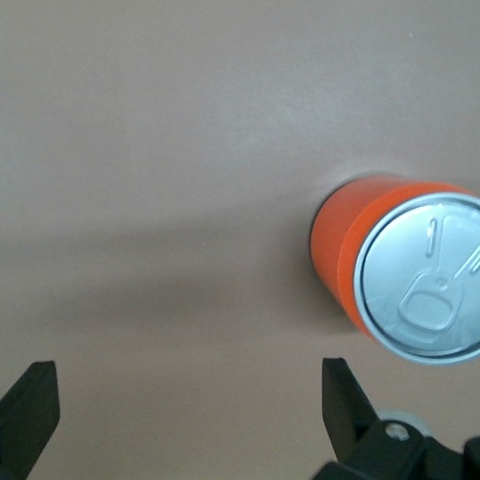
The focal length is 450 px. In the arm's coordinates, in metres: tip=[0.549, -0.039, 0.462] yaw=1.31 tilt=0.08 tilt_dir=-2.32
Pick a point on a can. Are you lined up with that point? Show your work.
Can: pixel (424, 265)
Where the gripper would land: (232, 219)
Error right in the picture ≈ 0.186 m
Error up in the picture ≈ -0.022 m
Picture right, in the arm's axes = (cos(yaw), sin(yaw)) = (cos(1.31), sin(1.31)) = (0.258, 0.966)
Picture up, in the arm's axes = (-sin(yaw), cos(yaw)) = (-0.966, 0.258)
Move = error right × picture right + error up × picture up = 0.186 × (0.258, 0.966) + (-0.022) × (-0.966, 0.258) = (0.069, 0.174) m
Target = tip + move = (0.549, -0.039) + (0.069, 0.174) = (0.618, 0.135) m
Length of the move = √(0.069² + 0.174²) = 0.187 m
Lined up (within 0.02 m)? 0.187 ≥ 0.02, so no
